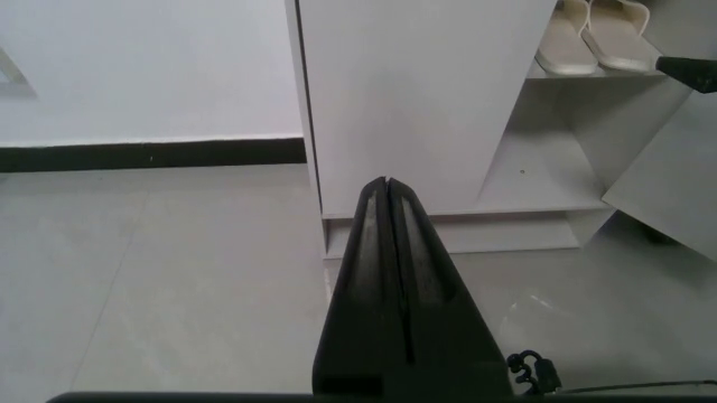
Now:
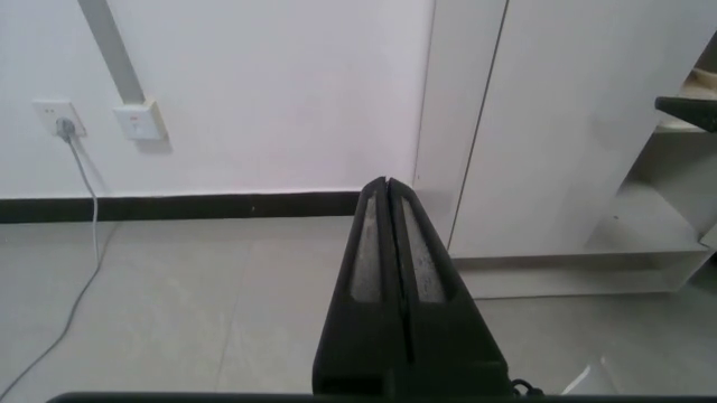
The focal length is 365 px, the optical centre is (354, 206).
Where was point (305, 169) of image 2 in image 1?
[193, 114]
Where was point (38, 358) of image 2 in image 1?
out of view
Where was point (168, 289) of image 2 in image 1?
[48, 246]
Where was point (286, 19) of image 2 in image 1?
out of view
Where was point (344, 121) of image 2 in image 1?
[222, 58]
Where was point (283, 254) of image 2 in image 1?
[176, 208]
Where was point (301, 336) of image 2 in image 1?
[177, 296]
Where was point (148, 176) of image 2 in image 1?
[20, 123]
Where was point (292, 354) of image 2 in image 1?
[164, 315]
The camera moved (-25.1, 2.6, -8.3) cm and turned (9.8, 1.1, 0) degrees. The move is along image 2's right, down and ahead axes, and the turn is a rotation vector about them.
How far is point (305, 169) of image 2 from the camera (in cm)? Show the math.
Match in image 1: (193, 114)
Lens distortion: small
Without the rotation = (193, 114) rotated by (-9.8, -1.1, 0) degrees = (189, 178)
Shift in x = 189 − 305 = -116 px
Pixels from centre = 189 − 354 = -165 px
Depth = (focal length × move right − pixels from centre × move ahead) / shift = (365 × (-25.1) − (-165) × (-8.3)) / (-116) = (-9161.5 − 1369.5) / (-116) = -10531 / (-116) = 90.8 cm
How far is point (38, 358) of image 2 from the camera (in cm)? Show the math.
Match in image 1: out of view, so can't triangulate
Depth ≈ 70.1 cm
